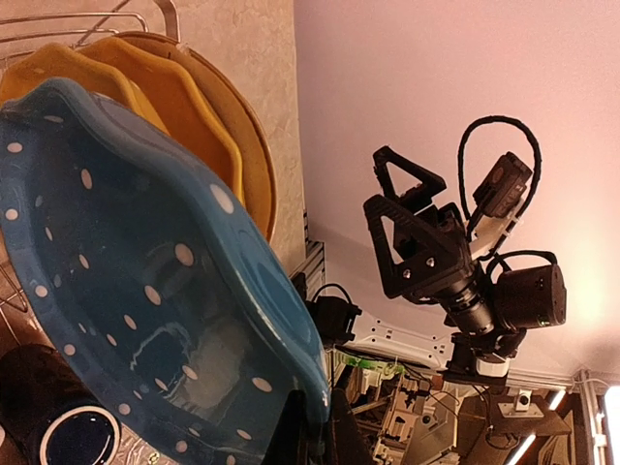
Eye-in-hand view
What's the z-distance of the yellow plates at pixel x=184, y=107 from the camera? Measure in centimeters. It's about 15.3cm away.
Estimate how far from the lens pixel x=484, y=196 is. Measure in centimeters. Around 26.0cm.
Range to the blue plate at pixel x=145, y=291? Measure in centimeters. That's 12.3cm.
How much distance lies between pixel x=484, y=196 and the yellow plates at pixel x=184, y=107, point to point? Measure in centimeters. Straight line: 23.5cm.
